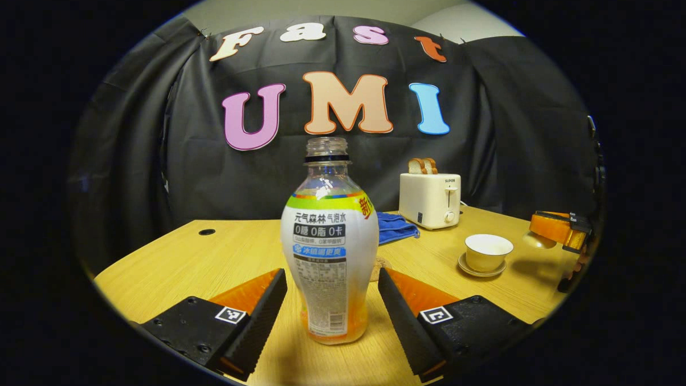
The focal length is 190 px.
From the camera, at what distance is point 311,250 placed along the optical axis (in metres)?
0.09

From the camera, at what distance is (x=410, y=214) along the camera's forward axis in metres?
0.52

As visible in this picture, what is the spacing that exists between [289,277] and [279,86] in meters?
0.73

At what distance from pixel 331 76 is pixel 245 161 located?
1.701ft

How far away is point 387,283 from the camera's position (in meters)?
0.12

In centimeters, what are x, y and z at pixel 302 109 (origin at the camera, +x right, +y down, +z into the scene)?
(-14.8, -35.8, 60.9)

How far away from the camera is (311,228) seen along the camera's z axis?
8.6cm

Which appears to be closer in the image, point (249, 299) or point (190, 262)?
point (249, 299)

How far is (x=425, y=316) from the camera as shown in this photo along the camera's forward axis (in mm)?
64

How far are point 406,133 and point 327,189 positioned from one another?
70.9 cm

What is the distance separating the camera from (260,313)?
0.07 metres

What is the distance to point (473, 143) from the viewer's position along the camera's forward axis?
668mm

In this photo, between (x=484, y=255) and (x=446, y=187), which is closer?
(x=484, y=255)

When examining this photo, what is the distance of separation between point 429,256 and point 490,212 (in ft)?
1.65

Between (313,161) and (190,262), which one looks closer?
(313,161)

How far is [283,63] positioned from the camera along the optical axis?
56.7cm

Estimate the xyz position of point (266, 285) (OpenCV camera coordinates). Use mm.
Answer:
(-54, 76, 106)
